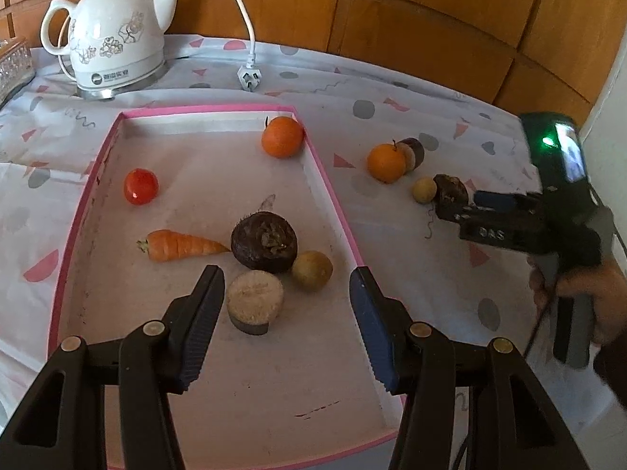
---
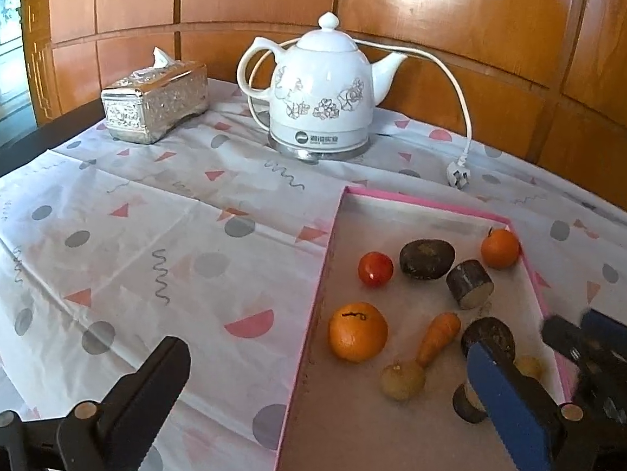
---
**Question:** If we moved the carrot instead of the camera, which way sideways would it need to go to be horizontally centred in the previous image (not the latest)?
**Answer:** right

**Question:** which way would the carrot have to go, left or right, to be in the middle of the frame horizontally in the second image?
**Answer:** left

